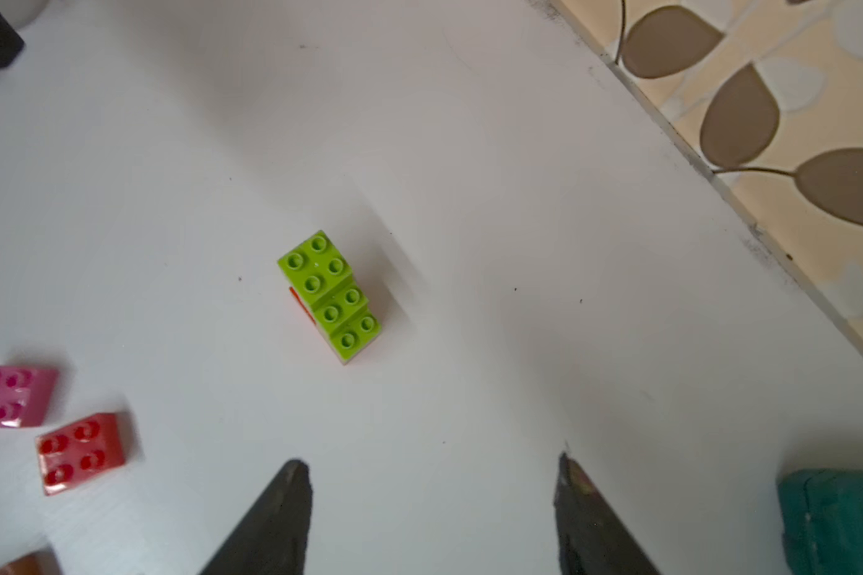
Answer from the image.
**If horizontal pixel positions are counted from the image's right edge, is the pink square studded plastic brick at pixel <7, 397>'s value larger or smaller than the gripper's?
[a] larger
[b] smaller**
a

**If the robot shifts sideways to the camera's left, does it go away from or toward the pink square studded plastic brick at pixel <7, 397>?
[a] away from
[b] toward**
b

